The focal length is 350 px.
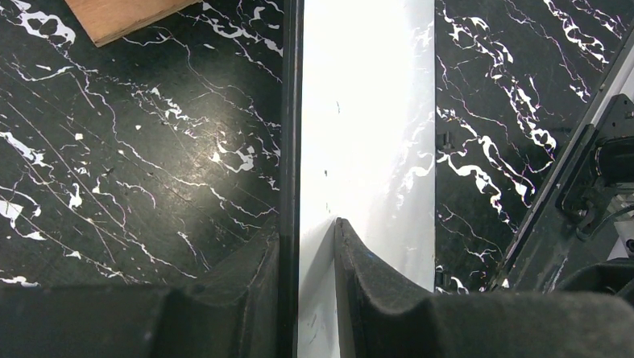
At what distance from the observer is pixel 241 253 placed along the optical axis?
100mm

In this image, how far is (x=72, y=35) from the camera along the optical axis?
30.1 cm

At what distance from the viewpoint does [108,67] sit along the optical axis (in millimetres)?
308

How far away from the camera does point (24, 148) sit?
0.29 m

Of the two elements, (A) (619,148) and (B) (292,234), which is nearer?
(B) (292,234)

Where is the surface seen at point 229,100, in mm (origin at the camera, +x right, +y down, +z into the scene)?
(-85, -76, 338)

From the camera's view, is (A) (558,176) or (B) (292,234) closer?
(B) (292,234)

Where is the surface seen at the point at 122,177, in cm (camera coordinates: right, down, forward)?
(-17.4, -0.1, 30.7)

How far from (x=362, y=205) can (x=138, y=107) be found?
0.25m

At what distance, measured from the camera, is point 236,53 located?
0.34 m

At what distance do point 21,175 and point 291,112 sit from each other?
0.29 m

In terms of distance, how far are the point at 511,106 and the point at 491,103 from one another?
0.102ft

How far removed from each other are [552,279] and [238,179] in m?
0.42

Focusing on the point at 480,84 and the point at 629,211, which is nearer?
the point at 480,84

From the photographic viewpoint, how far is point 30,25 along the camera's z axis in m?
0.29

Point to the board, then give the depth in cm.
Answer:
(365,108), 17.3 cm

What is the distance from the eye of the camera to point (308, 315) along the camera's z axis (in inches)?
4.81

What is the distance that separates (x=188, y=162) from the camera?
0.32 meters
